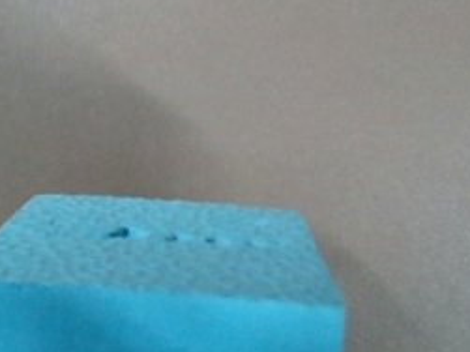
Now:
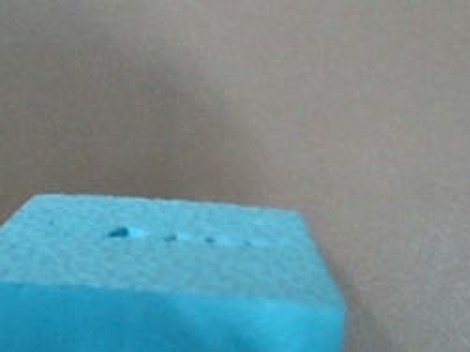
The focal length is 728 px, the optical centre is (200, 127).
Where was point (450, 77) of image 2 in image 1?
[402, 125]
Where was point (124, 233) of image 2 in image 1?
moved
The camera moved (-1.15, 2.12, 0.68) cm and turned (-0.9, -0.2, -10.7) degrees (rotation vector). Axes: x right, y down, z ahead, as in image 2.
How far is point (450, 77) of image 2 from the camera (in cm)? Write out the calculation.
Match in image 1: (402, 125)
Lens distortion: small
Corrected for the turn = (402, 125) rotated by (0.9, 0.2, 10.7) degrees = (403, 151)
Disparity in y = 151 - 77 = 74 px
Pixels from centre = 151 - 127 = 24 px
Depth = (focal length * move down - pixels from centre * move ahead) / disparity = (728 * 2.12 - 24 * 0.68) / 74 = (1543.36 - 16.32) / 74 = 1527.04 / 74 = 20.6 cm
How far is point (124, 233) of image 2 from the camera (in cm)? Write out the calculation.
Match in image 1: it moved, so can't triangulate
Estimated depth ≈ 14.0 cm
